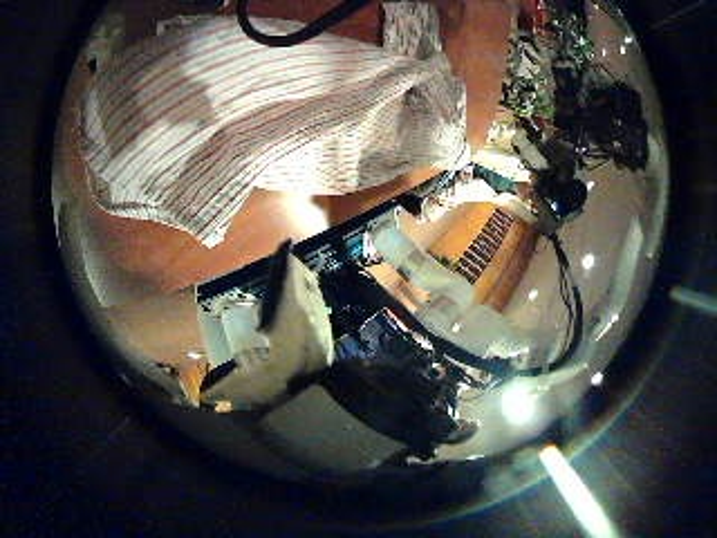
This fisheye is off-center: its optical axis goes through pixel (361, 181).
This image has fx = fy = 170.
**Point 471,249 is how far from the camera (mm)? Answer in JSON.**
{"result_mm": 4352}

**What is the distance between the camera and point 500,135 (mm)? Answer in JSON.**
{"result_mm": 845}

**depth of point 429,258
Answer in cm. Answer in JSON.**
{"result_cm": 39.4}

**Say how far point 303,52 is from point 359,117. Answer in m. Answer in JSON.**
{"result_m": 0.084}

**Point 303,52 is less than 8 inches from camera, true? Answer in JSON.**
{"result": true}

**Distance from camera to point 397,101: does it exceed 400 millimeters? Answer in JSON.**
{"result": false}

